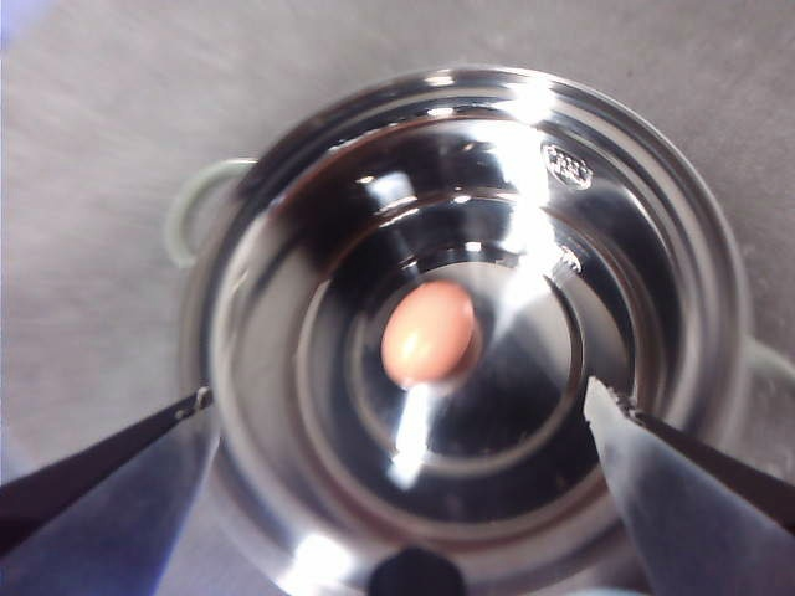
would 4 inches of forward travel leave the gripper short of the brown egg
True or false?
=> True
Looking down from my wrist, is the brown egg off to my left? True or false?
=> False
